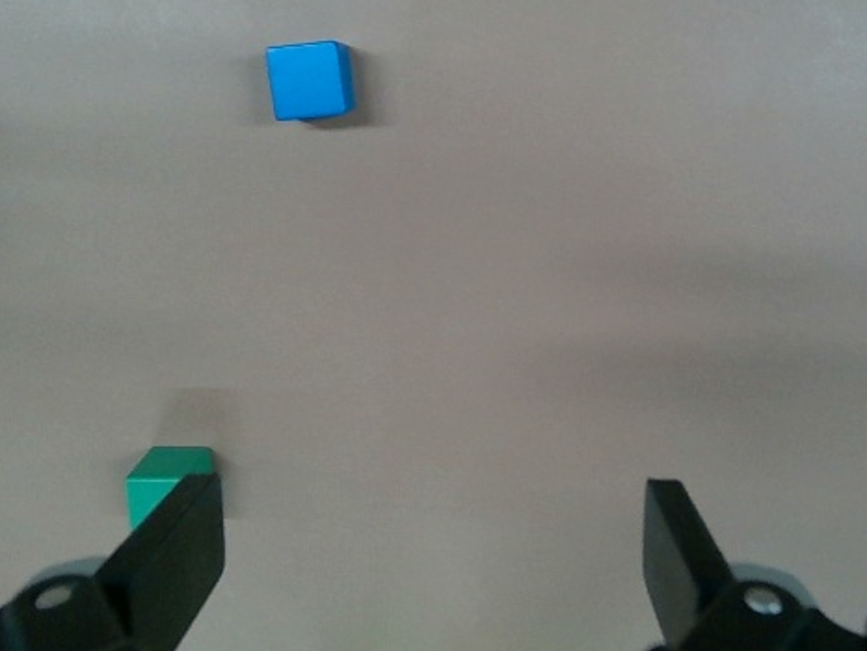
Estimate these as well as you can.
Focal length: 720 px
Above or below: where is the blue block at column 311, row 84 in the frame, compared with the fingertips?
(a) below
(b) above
(b)

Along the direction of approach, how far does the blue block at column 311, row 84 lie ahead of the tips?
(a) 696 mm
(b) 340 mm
(b)

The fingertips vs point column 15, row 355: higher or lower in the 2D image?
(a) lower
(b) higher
(a)

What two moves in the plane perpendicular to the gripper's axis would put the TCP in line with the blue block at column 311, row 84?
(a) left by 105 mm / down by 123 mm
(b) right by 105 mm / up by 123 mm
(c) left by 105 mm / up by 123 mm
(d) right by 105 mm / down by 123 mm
(c)

